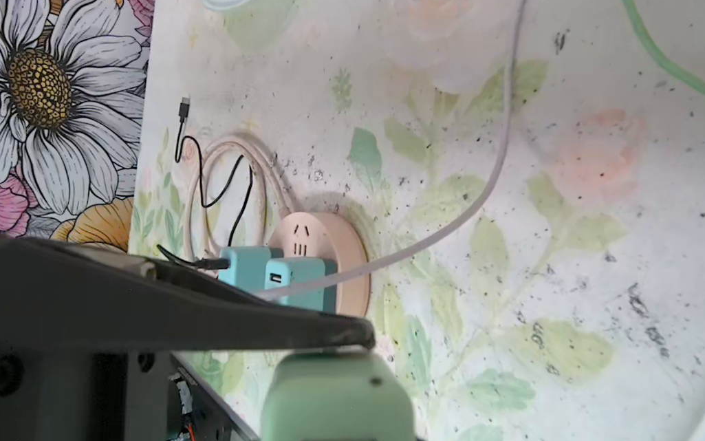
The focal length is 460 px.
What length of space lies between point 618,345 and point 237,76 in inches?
16.48

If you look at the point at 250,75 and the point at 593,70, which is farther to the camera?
the point at 250,75

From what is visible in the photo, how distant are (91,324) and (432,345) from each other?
242 millimetres

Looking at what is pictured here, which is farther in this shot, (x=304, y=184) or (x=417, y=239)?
(x=304, y=184)

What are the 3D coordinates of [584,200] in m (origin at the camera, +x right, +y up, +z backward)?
(0.118, 0.010, -0.239)

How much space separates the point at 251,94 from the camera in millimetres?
472

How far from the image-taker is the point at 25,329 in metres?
0.092

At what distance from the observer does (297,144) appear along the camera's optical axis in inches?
16.24

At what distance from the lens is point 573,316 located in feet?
0.797

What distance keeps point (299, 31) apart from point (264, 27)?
0.063 m

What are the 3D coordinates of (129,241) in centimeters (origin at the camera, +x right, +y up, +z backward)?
(-34.9, -2.9, -71.2)

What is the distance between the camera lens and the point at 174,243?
59.7 cm

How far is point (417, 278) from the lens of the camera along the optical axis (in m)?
0.314

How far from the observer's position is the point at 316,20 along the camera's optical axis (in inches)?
15.70

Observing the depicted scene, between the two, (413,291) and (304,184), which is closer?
(413,291)

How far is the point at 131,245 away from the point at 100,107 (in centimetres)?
20.7

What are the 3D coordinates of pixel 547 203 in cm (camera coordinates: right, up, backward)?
(10.5, 0.9, -25.3)

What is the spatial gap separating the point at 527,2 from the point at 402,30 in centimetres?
9.3

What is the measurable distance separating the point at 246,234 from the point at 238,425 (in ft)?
0.594

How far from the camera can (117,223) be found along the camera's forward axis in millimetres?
754

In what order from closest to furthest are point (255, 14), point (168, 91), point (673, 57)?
point (673, 57), point (255, 14), point (168, 91)

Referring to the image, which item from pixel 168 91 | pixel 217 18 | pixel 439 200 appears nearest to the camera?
pixel 439 200

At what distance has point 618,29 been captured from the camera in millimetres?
229
